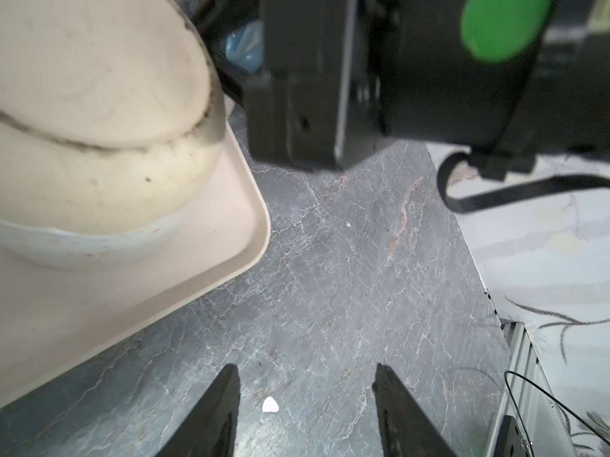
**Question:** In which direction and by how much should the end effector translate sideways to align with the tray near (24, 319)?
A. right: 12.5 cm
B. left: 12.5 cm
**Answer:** B

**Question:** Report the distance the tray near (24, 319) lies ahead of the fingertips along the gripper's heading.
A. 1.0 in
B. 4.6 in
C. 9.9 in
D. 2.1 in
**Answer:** A

